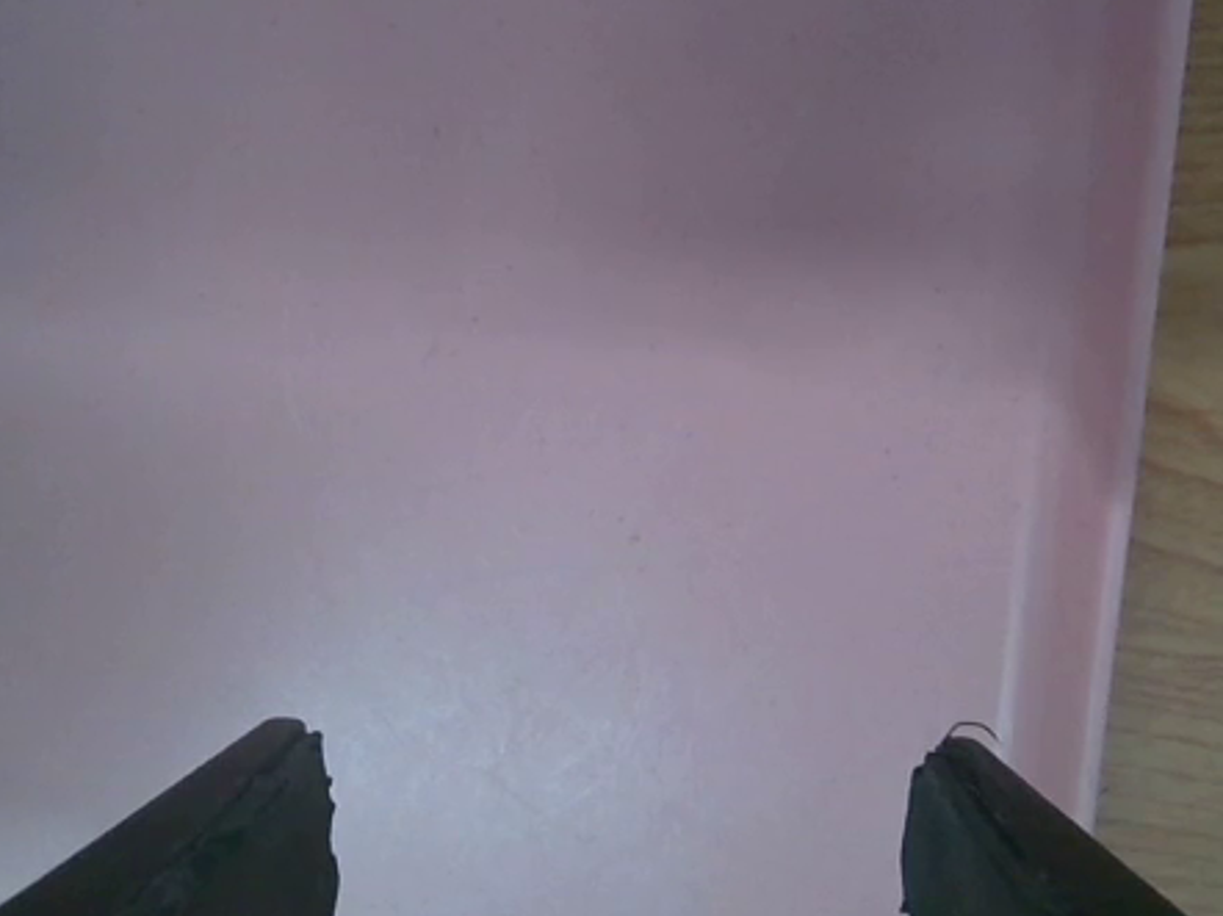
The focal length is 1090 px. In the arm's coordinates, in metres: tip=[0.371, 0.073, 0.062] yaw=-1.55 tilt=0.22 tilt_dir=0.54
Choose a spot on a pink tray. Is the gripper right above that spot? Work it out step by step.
Pink tray: at (469, 258)
Going straight down, the gripper lands at: (672, 569)
Error right in the image: about -0.026 m
Error up in the image: about 0.041 m
Image right, in the arm's axes = (cos(yaw), sin(yaw)) = (cos(-1.55), sin(-1.55)) = (0.021, -1.000)
Image up, in the arm's axes = (-sin(yaw), cos(yaw)) = (1.000, 0.021)
Move = error right * image right + error up * image up = -0.026 * (0.021, -1.000) + 0.041 * (1.000, 0.021) = (0.040, 0.027) m
New position = tip + move = (0.371, 0.073) + (0.040, 0.027) = (0.411, 0.100) m
Distance to move = sqrt(0.040^2 + 0.027^2) = 0.048 m
Lined up (within 0.02 m)? 0.048 >= 0.02, so no
